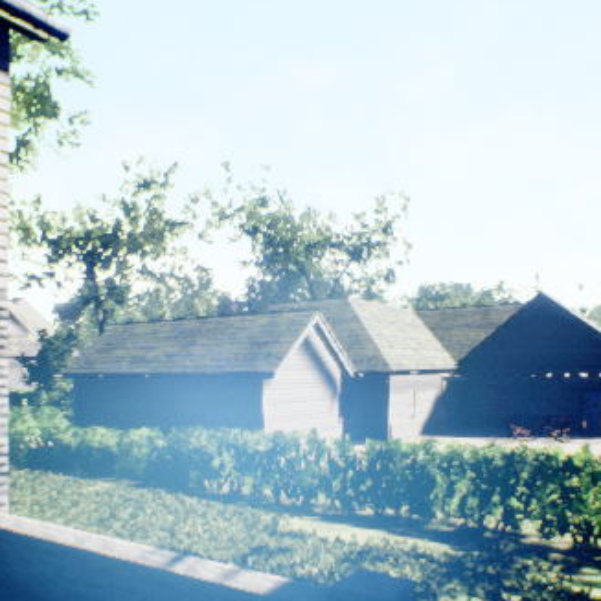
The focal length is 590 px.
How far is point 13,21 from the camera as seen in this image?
7.42m

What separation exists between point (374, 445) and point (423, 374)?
17481 millimetres

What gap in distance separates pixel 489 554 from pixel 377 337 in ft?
68.8

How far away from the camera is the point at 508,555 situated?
10182 mm

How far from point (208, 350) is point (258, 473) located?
6.77m

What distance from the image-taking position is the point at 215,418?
20482 mm

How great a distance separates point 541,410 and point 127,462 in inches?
968

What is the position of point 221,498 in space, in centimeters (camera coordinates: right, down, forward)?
(-206, 523, 1482)

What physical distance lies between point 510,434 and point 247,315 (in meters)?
15.2

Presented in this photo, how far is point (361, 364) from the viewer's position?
28.8 metres

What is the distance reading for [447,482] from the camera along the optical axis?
1334cm

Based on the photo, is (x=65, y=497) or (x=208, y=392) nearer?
(x=65, y=497)

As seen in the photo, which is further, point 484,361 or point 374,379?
point 484,361

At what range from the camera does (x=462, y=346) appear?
37743 millimetres

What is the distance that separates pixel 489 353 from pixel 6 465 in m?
32.0

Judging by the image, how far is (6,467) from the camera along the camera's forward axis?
6868 millimetres

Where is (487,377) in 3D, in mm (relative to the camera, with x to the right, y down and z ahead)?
(10237, 4408, 32030)

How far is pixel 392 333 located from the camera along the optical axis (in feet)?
111

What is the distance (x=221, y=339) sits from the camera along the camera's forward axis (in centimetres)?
2239

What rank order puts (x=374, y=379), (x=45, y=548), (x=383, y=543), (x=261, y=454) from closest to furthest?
(x=45, y=548)
(x=383, y=543)
(x=261, y=454)
(x=374, y=379)

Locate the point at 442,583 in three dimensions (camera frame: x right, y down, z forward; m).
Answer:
(1.95, 3.93, 7.78)

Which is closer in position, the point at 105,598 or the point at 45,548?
the point at 105,598

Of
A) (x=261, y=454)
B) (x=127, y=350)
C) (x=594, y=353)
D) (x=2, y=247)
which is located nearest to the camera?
(x=2, y=247)
